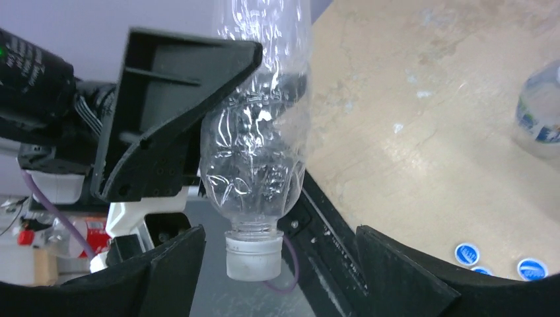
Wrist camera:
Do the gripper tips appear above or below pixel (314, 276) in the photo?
above

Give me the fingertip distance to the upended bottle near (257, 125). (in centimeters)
5.6

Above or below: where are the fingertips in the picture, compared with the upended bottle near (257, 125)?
below

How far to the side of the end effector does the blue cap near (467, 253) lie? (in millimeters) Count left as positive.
-261

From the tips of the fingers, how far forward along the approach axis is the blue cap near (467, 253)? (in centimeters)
12.1

